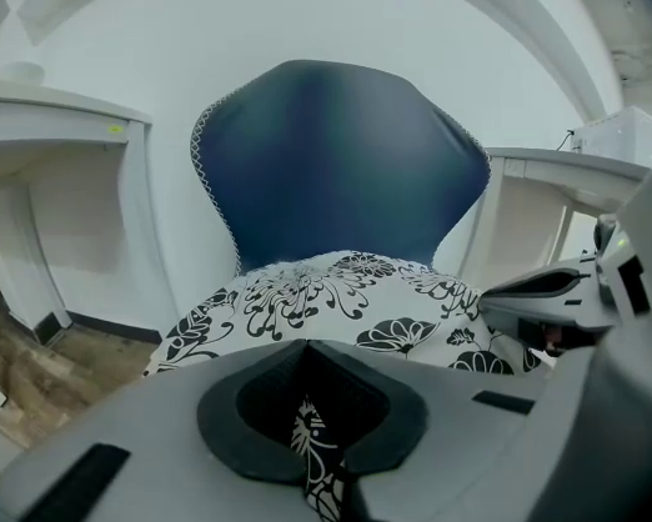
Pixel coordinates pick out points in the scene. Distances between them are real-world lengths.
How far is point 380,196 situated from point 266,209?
0.583 feet

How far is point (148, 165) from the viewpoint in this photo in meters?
0.291

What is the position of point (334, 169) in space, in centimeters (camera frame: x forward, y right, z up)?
(25.9, 1.4, 13.5)

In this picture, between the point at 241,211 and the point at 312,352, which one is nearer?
the point at 312,352

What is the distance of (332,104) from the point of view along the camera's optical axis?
223mm

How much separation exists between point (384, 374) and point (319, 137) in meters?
0.280

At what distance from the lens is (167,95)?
0.248 m

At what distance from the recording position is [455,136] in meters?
0.258

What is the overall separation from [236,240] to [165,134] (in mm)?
340

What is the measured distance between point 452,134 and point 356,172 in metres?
0.195

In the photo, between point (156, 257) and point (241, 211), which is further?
point (156, 257)

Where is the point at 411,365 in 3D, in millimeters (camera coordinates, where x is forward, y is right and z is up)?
(79, 40, -48)

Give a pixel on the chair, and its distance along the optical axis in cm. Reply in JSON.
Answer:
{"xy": [341, 166], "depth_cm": 26.0}

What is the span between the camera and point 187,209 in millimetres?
366

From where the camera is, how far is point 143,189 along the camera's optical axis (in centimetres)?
29.0

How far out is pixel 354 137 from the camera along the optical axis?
24.7 cm

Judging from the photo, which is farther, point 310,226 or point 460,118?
point 460,118

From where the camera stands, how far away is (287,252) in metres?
0.295
